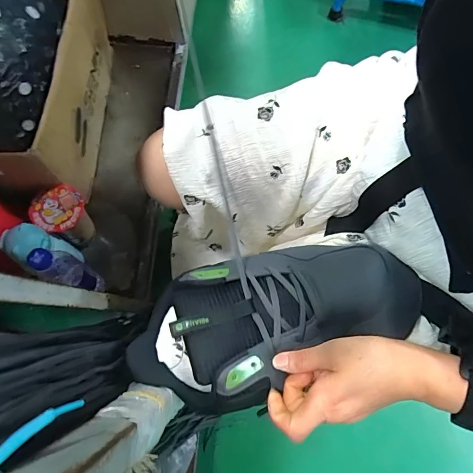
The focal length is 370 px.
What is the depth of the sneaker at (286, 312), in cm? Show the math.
Opposite edges: (127, 362), (421, 289)
Physical size across the line of sight ≈ 31.1 cm
Size in pixels = sqrt((421 - 127)^2 + (362 - 289)^2) = 303 px
Depth = focal length * physical size / size in pixels = 370 * 31.1 / 303 = 38.0 cm
